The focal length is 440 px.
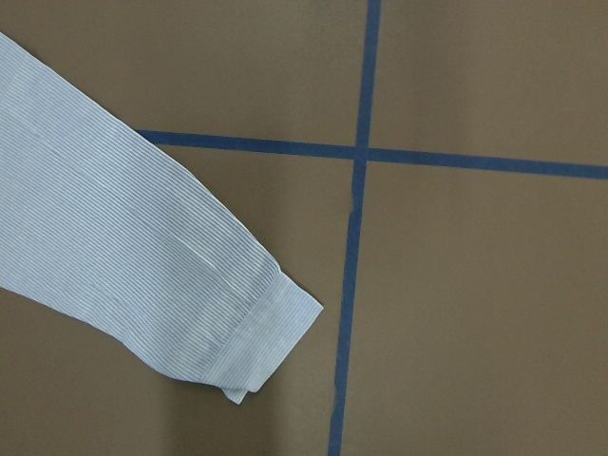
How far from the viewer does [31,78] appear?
341mm

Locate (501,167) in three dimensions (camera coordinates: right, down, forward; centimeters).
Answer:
(14.8, -4.5, 33.3)

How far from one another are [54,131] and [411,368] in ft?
1.097

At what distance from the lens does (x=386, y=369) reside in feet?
1.128

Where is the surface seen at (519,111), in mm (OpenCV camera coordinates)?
(161, -86, 330)

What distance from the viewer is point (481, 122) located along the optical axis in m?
0.331

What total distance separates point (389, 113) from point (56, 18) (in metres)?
0.269

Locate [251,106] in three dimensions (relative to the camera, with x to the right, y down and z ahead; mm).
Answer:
(-41, -92, 337)

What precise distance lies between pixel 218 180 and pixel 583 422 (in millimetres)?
341

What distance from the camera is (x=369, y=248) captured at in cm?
34.0

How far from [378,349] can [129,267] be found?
207mm

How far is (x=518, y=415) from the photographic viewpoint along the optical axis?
0.341m

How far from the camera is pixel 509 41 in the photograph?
1.074 feet

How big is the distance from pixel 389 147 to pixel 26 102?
285 millimetres

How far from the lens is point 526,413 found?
0.341m

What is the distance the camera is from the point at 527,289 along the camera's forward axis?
33.7cm

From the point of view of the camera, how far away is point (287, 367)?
34.8cm

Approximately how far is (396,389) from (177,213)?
0.220 m
